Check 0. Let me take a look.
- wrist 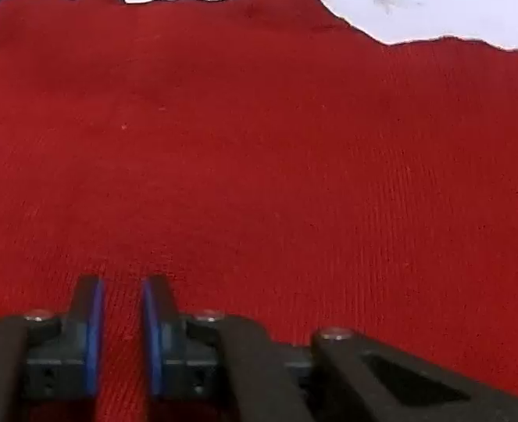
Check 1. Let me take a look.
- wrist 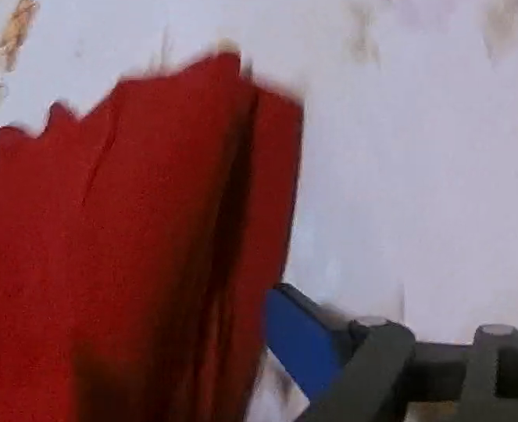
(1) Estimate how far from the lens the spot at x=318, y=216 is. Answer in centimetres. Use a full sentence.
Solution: From the viewpoint of this photo, the spot at x=318, y=216 is 20.0 cm away.
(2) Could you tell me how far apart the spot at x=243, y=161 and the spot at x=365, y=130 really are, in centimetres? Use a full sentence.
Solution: The actual distance between the spot at x=243, y=161 and the spot at x=365, y=130 is close to 4.9 cm.
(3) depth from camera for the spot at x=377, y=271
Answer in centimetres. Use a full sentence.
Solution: The distance from the camera to the spot at x=377, y=271 is 18.0 cm.
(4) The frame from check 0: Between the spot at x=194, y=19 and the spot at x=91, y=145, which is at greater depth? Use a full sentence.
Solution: Comparing how far the spot at x=194, y=19 and the spot at x=91, y=145 are from the camera, the farther is the spot at x=194, y=19.
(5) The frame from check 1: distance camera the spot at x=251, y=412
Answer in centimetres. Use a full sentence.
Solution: In camera coordinates, the spot at x=251, y=412 has a depth of 19.4 cm.
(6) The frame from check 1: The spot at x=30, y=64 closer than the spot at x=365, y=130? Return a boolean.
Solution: false
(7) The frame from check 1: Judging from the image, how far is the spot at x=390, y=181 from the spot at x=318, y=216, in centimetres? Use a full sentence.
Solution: A straight line from the spot at x=390, y=181 to the spot at x=318, y=216 would be 3.0 cm long.
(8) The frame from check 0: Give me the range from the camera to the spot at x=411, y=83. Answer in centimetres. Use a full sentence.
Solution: The camera's distance to the spot at x=411, y=83 comes out to 25.3 cm.
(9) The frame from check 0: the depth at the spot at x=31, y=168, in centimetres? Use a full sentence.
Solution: The z-distance from the camera to the spot at x=31, y=168 is 17.6 cm.
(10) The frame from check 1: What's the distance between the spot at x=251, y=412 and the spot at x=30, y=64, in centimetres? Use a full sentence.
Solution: The spot at x=30, y=64 lies at a distance from the spot at x=251, y=412 of about 34.5 cm.
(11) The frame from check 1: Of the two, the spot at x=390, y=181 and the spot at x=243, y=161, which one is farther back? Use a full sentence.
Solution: Of the two, the spot at x=390, y=181 and the spot at x=243, y=161, the farther is the spot at x=243, y=161.
